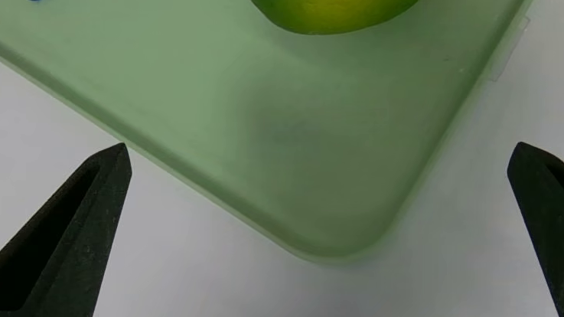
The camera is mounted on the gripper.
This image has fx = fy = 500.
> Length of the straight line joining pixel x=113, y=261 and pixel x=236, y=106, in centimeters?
About 10.6cm.
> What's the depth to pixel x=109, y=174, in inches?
About 4.1in.
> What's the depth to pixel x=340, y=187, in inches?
About 9.1in.
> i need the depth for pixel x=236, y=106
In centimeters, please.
About 25.0cm.
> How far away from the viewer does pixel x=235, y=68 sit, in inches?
About 9.9in.
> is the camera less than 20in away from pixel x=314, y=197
Yes.
